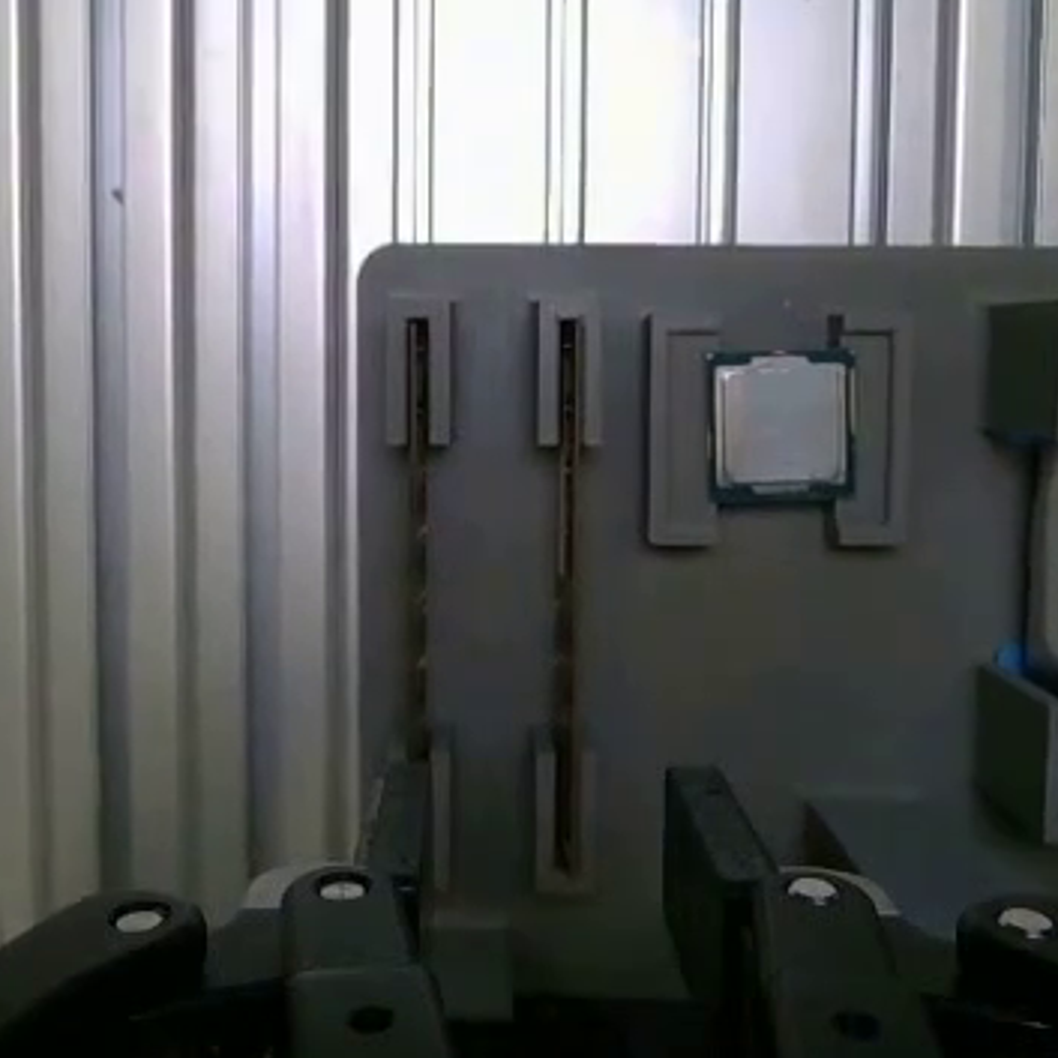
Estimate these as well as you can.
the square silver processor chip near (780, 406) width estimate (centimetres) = 3.3
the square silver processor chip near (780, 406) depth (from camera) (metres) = 0.289
